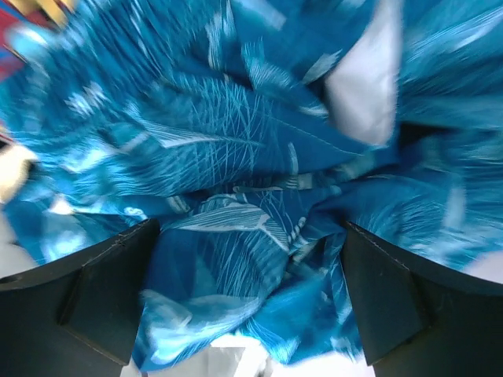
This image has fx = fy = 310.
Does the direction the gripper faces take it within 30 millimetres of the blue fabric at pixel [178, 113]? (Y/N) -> N
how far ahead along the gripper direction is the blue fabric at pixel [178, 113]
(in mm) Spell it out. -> twenty-four millimetres
